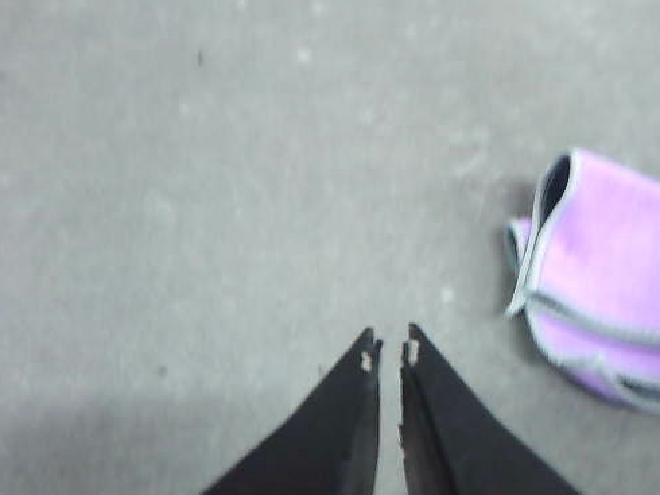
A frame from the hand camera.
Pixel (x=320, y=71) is zero centimetres above the work surface.
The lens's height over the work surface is twenty-eight centimetres.
